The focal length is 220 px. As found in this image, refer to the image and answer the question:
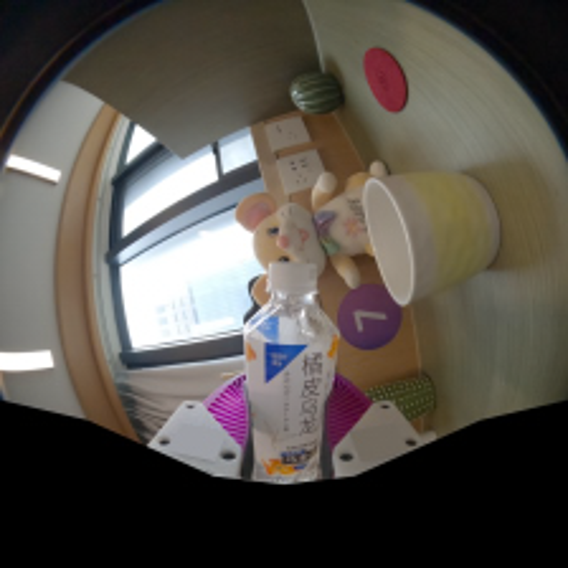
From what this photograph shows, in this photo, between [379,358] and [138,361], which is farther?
[138,361]

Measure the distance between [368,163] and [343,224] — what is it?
0.159 m

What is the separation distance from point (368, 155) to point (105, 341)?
5.537 feet

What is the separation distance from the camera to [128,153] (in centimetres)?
141.5

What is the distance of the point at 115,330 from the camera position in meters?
1.213

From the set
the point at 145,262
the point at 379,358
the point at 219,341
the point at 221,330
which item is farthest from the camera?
the point at 145,262

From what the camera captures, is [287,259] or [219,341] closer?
[287,259]

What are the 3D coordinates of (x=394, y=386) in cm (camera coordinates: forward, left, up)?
(30.4, -18.1, -17.1)

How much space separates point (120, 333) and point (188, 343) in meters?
0.746

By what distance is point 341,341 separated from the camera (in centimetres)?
37.7

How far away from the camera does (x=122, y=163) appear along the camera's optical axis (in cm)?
137.8

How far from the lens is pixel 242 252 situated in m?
1.136

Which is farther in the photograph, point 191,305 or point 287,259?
point 191,305

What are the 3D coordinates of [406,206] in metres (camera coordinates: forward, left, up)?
(0.099, -0.064, 0.040)

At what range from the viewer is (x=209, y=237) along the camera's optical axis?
3.934ft

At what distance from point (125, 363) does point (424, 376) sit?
1.669 metres

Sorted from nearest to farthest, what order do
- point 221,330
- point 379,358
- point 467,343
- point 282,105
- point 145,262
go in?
point 467,343 < point 379,358 < point 282,105 < point 221,330 < point 145,262

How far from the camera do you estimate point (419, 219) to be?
9.7 cm

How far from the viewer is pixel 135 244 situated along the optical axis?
1.201 m

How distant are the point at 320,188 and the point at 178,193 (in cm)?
121.5

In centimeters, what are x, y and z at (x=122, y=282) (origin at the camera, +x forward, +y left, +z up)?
(135.6, 122.9, 0.4)

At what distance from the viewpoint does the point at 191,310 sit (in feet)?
3.866

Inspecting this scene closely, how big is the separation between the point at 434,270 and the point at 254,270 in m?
1.035
